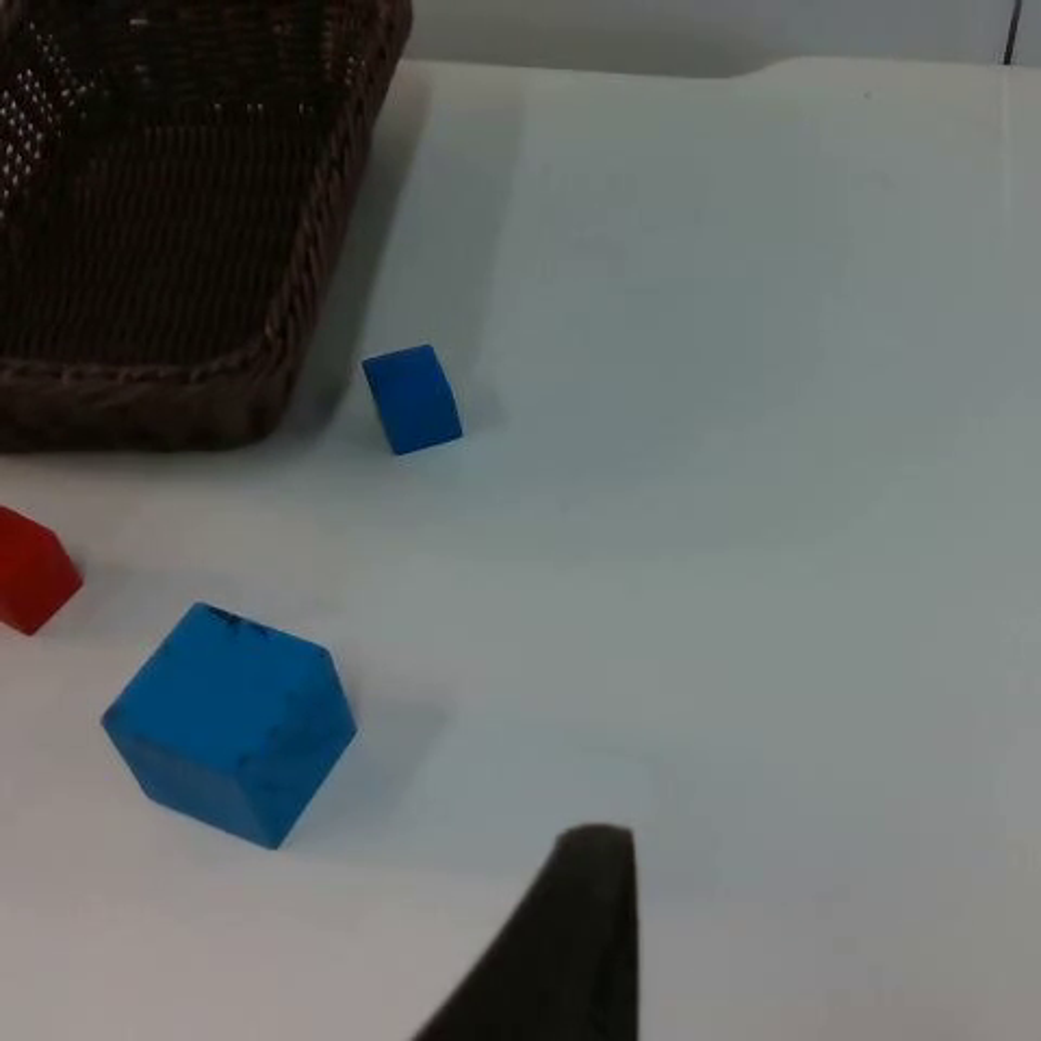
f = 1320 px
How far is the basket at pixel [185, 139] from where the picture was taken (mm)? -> 665
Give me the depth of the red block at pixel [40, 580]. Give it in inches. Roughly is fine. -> 18
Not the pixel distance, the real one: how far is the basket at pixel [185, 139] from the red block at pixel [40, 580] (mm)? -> 293
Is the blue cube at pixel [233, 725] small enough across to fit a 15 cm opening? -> Yes.
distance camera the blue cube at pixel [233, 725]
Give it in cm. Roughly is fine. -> 39
